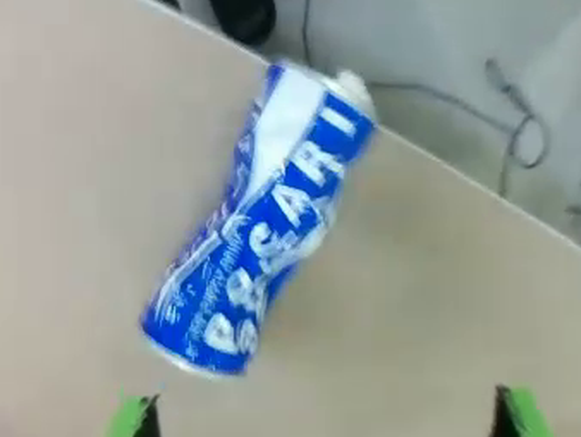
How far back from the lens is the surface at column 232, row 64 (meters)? Approx. 0.283 meters.
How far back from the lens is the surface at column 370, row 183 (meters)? Approx. 0.289 meters.
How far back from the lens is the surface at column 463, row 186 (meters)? Approx. 0.289 meters.
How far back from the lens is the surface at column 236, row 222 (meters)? Approx. 0.245 meters.
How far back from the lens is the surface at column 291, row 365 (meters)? Approx. 0.297 meters.
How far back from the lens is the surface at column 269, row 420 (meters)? Approx. 0.300 meters.
